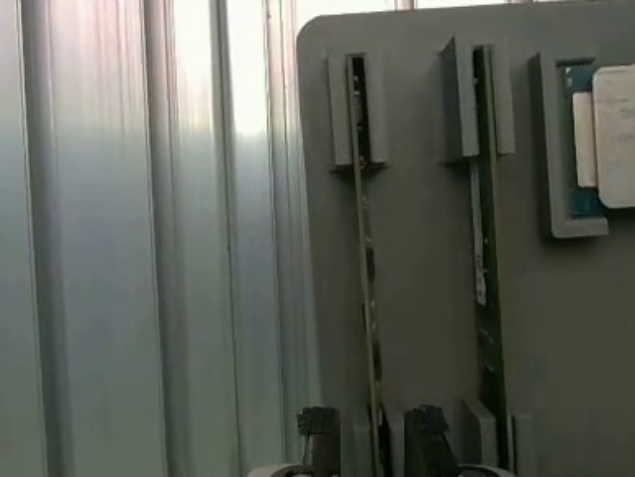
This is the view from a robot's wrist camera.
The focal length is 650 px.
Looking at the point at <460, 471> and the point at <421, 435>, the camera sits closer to the point at <460, 471>.
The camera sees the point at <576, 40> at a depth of 20.1 cm.
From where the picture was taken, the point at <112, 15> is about 21.0 cm away.
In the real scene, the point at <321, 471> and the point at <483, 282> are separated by 9.7 cm, point to point.
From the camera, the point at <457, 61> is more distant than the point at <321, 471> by 6.9 cm.
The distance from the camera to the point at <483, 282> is 19.2 cm.
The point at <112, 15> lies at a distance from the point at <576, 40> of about 15.0 cm.
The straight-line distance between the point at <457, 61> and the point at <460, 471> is 11.7 cm.
